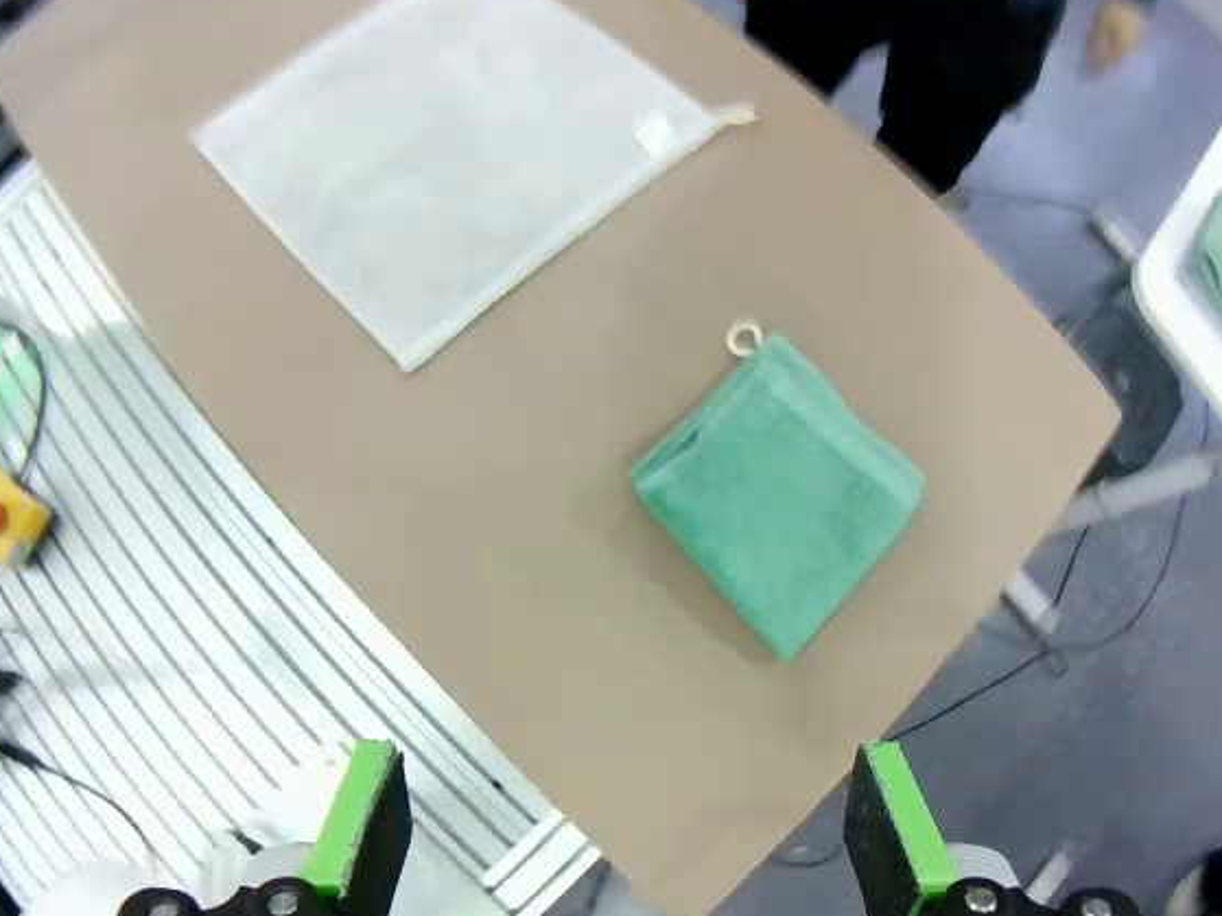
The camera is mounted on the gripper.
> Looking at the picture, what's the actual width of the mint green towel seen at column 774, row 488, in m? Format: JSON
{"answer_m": 0.172}
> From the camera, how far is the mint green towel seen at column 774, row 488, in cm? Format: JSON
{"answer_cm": 56.7}
